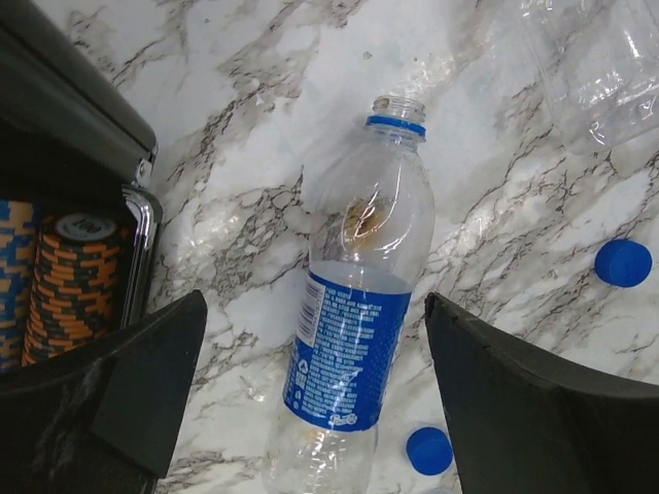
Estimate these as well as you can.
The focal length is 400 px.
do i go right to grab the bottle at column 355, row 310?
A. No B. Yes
B
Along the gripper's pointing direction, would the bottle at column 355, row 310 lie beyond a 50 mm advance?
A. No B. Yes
A
